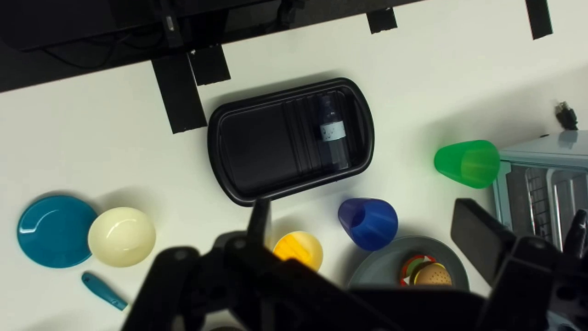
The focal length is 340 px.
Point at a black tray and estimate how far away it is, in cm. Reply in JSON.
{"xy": [257, 147], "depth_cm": 51.5}
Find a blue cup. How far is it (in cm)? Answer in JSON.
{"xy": [373, 225], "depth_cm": 48.7}
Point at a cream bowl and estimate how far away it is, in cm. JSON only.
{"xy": [122, 236], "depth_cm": 46.8}
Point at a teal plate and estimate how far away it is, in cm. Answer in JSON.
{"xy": [55, 232], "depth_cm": 45.2}
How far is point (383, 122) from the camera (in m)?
0.568
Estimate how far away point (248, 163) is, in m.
0.514
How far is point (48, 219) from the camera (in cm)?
44.8
